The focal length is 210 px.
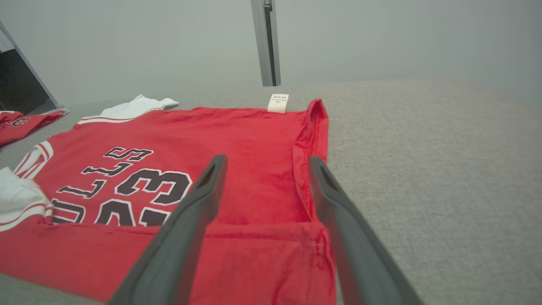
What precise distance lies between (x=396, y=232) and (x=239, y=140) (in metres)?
0.18

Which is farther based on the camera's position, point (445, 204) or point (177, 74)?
point (177, 74)

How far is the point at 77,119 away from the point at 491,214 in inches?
24.57

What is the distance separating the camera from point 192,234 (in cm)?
6.6

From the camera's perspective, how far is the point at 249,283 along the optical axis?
0.13 m

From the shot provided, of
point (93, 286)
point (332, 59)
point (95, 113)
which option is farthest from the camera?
point (332, 59)

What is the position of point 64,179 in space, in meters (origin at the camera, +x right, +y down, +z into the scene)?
(-0.247, 0.036, 0.240)

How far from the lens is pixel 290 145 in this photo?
236 millimetres

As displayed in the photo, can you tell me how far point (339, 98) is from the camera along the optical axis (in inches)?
13.07

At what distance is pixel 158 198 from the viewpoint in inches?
7.86

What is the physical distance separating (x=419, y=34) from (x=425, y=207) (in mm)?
609

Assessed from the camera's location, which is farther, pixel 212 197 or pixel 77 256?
pixel 77 256

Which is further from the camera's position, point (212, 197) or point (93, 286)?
point (93, 286)

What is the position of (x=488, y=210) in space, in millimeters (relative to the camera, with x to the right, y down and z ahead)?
(175, 49, 156)

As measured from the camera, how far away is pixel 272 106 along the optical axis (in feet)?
0.94

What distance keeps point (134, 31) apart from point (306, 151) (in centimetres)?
76.5

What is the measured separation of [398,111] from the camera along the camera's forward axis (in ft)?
0.91

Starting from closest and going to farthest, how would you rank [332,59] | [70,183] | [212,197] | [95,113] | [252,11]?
1. [212,197]
2. [70,183]
3. [95,113]
4. [252,11]
5. [332,59]

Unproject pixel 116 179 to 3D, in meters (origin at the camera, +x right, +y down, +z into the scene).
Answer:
(-0.169, 0.033, 0.225)

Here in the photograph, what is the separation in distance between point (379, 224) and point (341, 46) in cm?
59.6

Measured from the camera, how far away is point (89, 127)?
0.32 m

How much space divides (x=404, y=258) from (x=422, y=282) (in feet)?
0.05

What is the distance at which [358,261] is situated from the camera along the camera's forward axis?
0.201 feet
